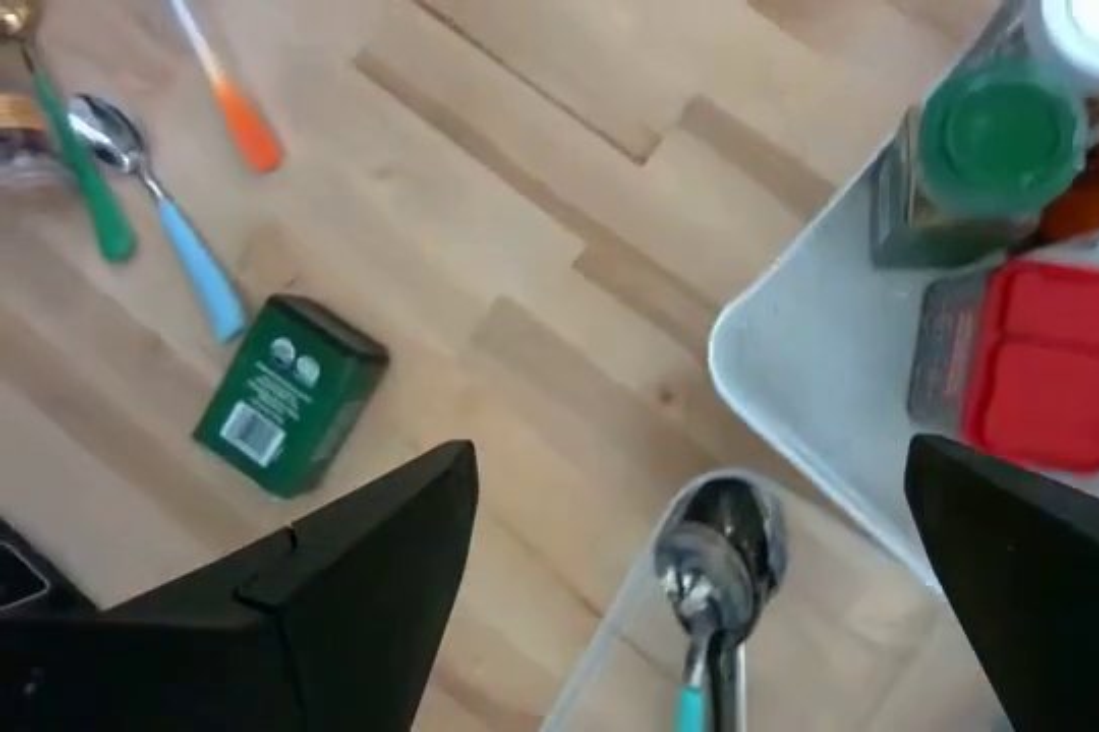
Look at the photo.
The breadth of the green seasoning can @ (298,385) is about 6 centimetres.
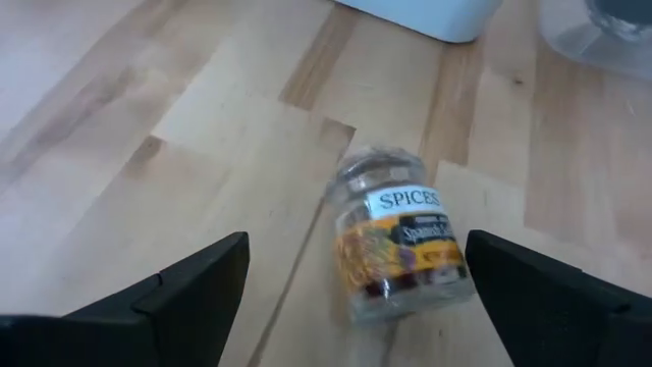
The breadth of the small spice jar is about 4 centimetres.
